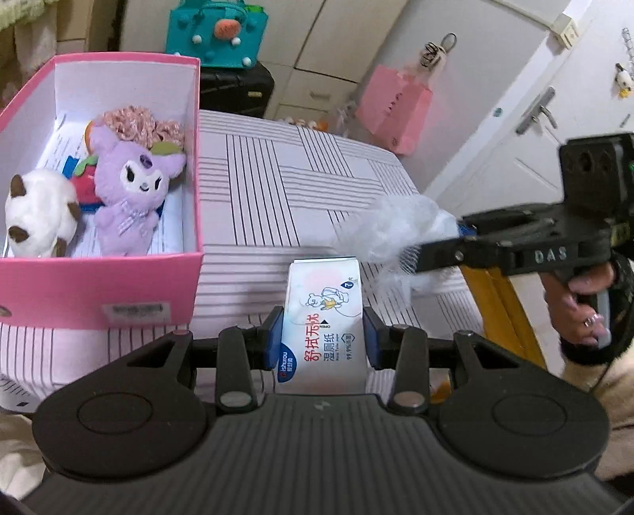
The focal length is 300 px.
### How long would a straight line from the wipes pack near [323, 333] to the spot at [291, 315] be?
about 20 mm

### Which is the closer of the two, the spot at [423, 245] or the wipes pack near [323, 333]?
the wipes pack near [323, 333]

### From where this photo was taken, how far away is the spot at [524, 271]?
about 138 mm

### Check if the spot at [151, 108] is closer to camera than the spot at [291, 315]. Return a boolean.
false

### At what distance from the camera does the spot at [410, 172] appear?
about 1030 mm

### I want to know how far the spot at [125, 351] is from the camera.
about 186 mm

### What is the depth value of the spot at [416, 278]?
about 184 mm

